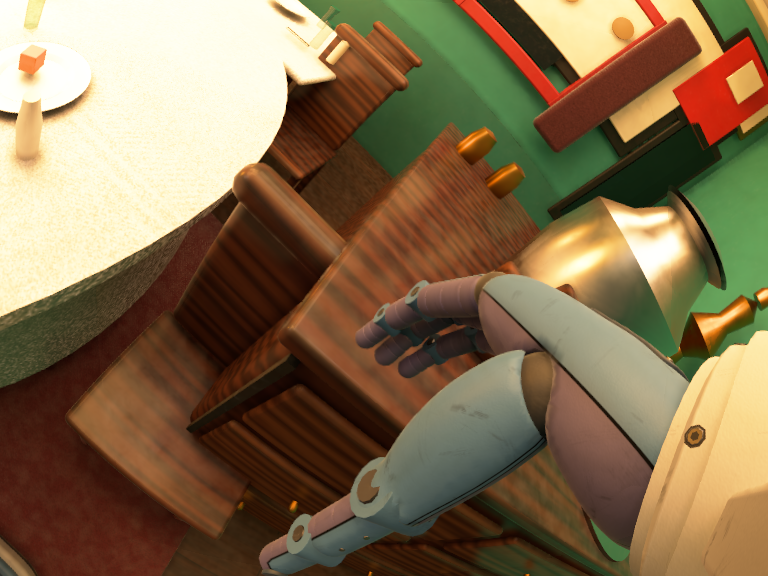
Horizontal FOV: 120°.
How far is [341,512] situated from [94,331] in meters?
1.099

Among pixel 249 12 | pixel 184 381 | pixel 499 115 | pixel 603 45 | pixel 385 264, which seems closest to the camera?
pixel 385 264

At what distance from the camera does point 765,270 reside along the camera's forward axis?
1.324 meters

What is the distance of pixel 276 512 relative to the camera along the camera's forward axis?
87.9 centimetres

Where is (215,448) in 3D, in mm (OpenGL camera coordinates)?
(-376, -358, -704)

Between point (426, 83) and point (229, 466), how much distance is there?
2.878 meters

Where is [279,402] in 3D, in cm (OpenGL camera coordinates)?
(-14.6, -16.0, -48.0)

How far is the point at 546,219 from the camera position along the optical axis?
295.8cm

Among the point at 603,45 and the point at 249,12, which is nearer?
the point at 249,12

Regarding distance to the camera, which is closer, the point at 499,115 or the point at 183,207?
the point at 183,207

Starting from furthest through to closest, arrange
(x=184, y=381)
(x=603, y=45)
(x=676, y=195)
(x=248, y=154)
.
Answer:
(x=603, y=45) > (x=248, y=154) > (x=184, y=381) > (x=676, y=195)

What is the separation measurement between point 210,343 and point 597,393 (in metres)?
0.897

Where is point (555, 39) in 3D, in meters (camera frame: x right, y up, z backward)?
(1.263, 1.830, -2.056)

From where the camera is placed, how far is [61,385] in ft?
2.692

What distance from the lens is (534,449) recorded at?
0.078 meters

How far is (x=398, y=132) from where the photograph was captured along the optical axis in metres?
2.925

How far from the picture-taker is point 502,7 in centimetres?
204.5

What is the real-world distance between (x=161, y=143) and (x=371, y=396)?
702mm

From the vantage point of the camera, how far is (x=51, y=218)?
427mm

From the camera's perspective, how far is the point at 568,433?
6.5 cm

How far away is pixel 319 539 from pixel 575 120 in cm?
291.6

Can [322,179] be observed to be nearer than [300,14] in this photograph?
No

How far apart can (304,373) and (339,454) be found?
16.2cm
